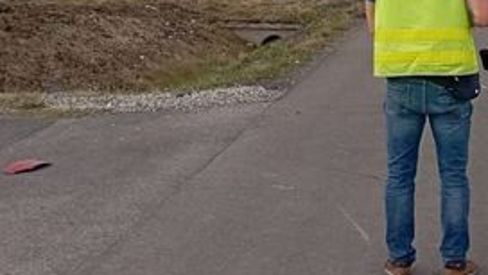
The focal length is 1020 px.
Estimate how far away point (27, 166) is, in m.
6.805
